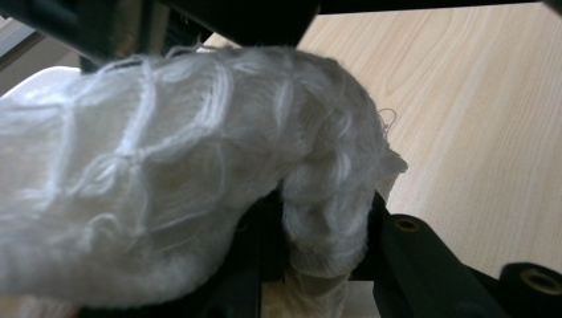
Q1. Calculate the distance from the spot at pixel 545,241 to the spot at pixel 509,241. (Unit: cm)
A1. About 1.5 centimeters.

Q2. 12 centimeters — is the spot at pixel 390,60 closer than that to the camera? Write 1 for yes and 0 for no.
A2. 0

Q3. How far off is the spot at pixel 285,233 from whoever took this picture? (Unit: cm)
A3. Looks like 7.4 centimeters.

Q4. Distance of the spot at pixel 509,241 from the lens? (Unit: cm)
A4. Somewhere near 15.9 centimeters.

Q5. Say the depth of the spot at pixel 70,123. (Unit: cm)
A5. I'd estimate 4.9 centimeters.

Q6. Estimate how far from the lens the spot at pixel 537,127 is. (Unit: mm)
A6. Roughly 188 millimeters.

